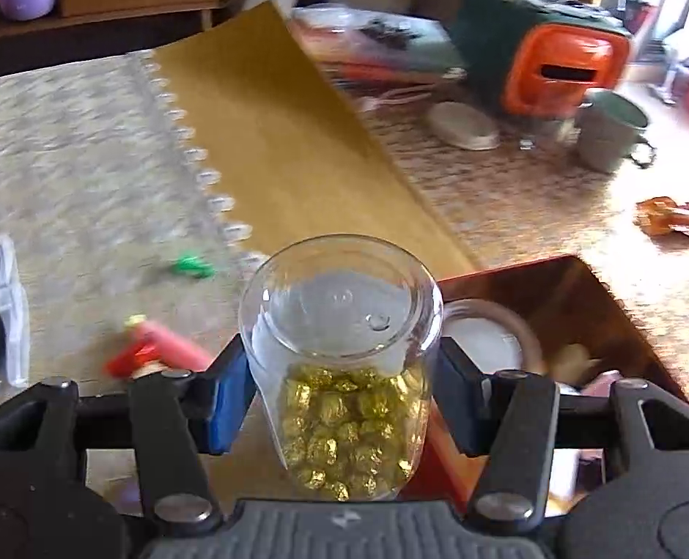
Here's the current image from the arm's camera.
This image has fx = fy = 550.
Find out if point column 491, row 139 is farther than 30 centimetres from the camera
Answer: Yep
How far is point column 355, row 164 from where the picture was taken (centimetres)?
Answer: Approx. 51.1 centimetres
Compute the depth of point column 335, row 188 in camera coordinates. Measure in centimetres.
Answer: Approx. 48.3 centimetres
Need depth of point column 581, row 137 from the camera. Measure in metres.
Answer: Approx. 0.587 metres
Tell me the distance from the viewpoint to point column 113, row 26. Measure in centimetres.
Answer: Approx. 144.2 centimetres
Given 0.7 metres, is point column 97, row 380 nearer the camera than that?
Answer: Yep
